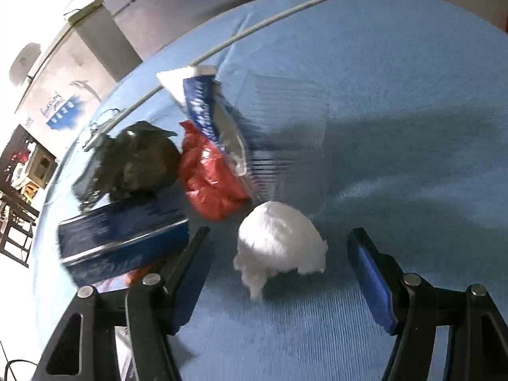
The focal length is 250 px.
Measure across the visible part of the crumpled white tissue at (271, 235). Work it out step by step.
Real size ≈ 3.4 cm
Opposite edges: (258, 205), (287, 272)
Size in pixels = √((287 - 258)² + (272 - 205)²) = 73 px
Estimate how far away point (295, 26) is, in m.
0.324
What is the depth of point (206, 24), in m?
0.519
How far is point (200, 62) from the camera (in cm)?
36.5
